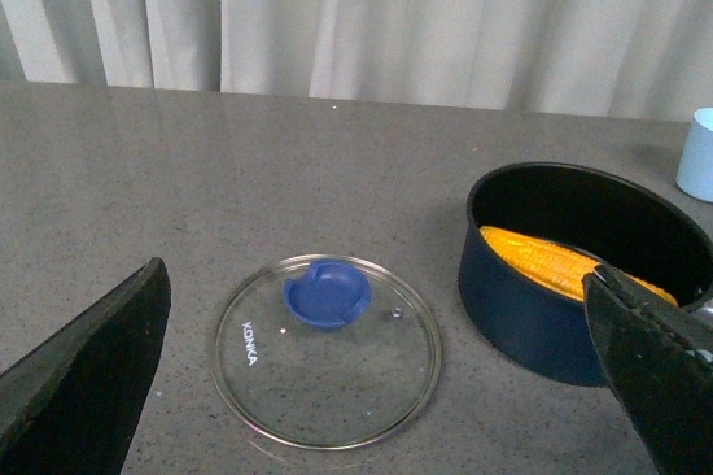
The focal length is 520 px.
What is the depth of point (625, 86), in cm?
72.1
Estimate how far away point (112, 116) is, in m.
0.699
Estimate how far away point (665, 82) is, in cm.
72.1
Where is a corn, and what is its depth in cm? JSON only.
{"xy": [554, 266], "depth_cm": 38.5}
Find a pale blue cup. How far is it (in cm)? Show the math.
Location: (709, 164)
Endpoints: (708, 108), (708, 201)
Apparent size = 201 - 108 = 93 px
Actual size ≈ 10.1 cm
Depth = focal length × actual size / apparent size = 520 × 10.1 / 93 = 56.5 cm
